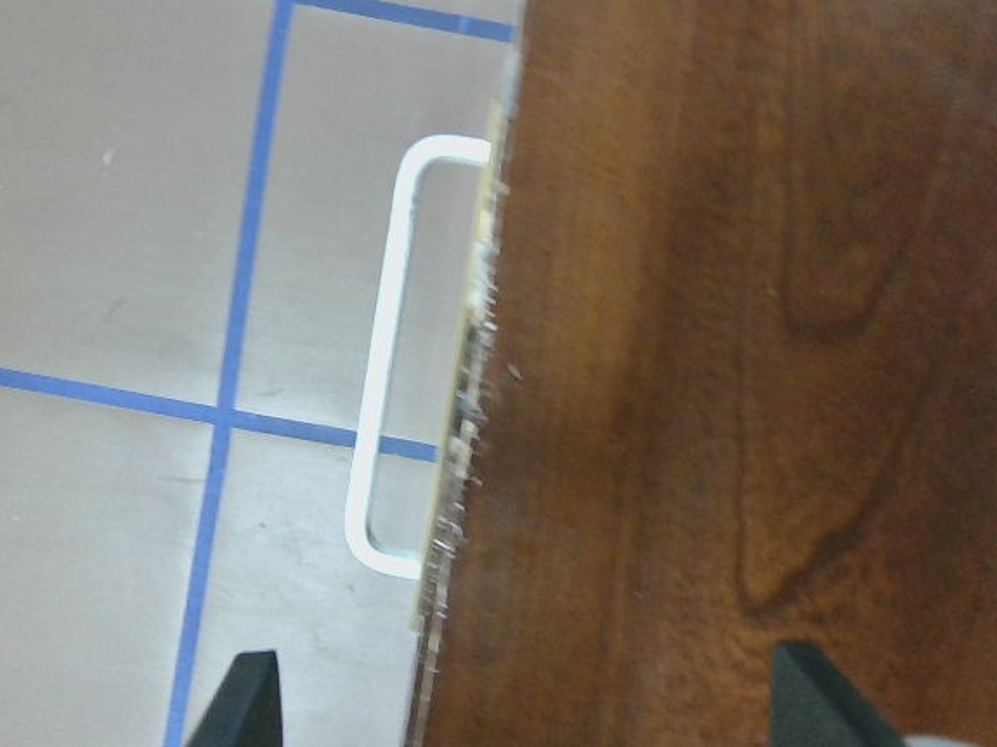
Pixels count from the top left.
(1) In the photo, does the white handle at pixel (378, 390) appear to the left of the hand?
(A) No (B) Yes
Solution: B
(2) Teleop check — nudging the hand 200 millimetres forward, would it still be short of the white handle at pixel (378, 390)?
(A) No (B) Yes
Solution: B
